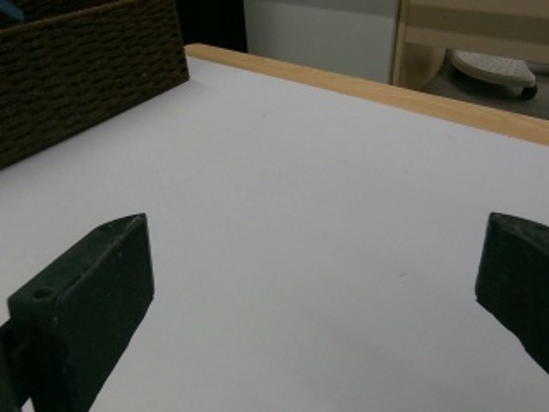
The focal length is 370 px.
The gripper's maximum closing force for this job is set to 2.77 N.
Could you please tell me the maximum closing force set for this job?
The maximum closing force is set to 2.77 N.
Depth ordering question: the surface at (191,395) in front of the surface at (477,102) relative to the camera?
yep
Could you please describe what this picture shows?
The picture shows a mostly empty white tabletop with a wooden edge, seen between two dark gripper fingers, with part of a dark brown woven basket at the upper left.
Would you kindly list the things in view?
In view are two dark gripper fingers, a white tabletop with a wooden edge, part of a brown woven basket, and some pale furniture-like shapes in the background.
What's the distance to the basket at (47,78) from the camera position, in inches?
about 15.9 inches
In this photo, does the surface at (270,115) lie less than 8 inches from the point the shot was taken from?
nope
Distance of the surface at (393,19) from the lens, in inches?
about 52.5 inches
